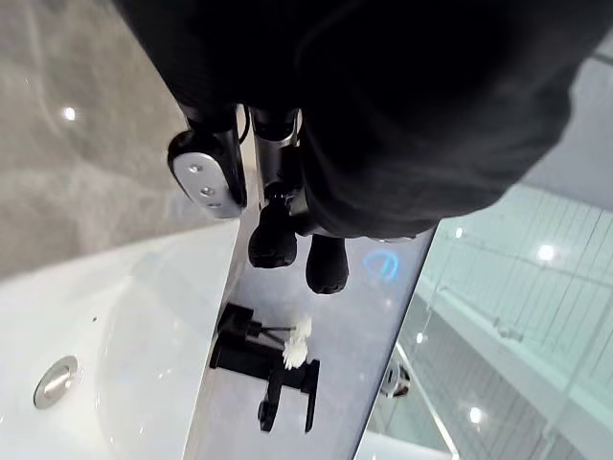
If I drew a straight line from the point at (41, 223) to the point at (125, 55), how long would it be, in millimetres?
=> Around 107 millimetres.
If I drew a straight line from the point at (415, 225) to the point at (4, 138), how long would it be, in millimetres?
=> Around 166 millimetres.
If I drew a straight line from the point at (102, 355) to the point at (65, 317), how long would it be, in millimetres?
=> Around 103 millimetres.
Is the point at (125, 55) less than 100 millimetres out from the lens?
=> no
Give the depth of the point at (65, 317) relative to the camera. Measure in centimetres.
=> Roughly 28.3 centimetres.
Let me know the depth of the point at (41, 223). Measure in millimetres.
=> Roughly 168 millimetres.
